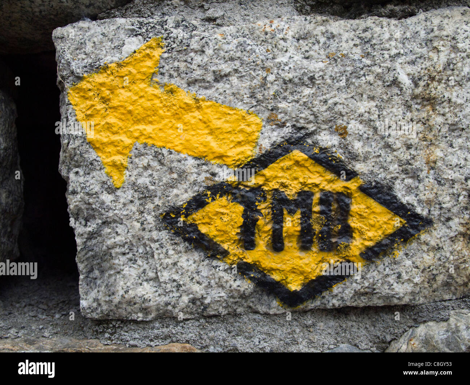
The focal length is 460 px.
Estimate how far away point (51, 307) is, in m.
0.405
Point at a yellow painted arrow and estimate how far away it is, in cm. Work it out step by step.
Location: (157, 115)
Edges: (68, 92), (255, 142)
Size in pixels = √((255 − 68)² + (142 − 92)²) = 194 px
Physical size ≈ 14.6 cm
Distance from the camera = focal length × physical size ÷ size in pixels = 460 × 14.6 ÷ 194 = 34.6 cm
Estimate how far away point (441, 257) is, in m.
0.352
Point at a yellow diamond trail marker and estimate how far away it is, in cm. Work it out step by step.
Location: (296, 221)
Edges: (164, 219), (429, 223)
Size in pixels = √((429 − 164)² + (223 − 219)²) = 265 px
Physical size ≈ 20.0 cm
Distance from the camera = focal length × physical size ÷ size in pixels = 460 × 20.0 ÷ 265 = 34.7 cm
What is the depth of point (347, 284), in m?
0.353
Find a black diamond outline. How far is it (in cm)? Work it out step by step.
Location: (318, 281)
Edges: (167, 227), (429, 219)
Size in pixels = √((429 − 167)² + (227 − 219)²) = 262 px
Physical size ≈ 19.7 cm
Distance from the camera = focal length × physical size ÷ size in pixels = 460 × 19.7 ÷ 262 = 34.6 cm
